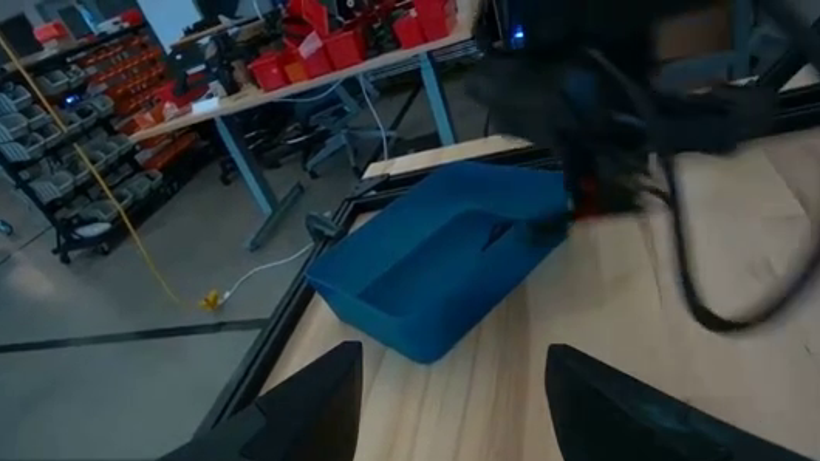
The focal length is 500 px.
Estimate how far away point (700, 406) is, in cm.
35.1
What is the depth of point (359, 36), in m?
2.152
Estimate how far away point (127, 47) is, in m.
4.588
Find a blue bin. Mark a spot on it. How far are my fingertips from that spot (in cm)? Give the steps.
Where the fingertips would meet: at (464, 371), depth: about 11.0 cm
Blue bin: at (416, 276), depth: about 60.0 cm
Ahead = object depth - fingertip depth = 60.0 - 11.0 = 49.0 cm
Right of the fingertips: about -1.1 cm
Down from the fingertips: about -2.8 cm
Total distance = sqrt(ahead^2 + right^2 + down^2) = sqrt(49.0^2 + (-1.1)^2 + (-2.8)^2) = 49.1 cm
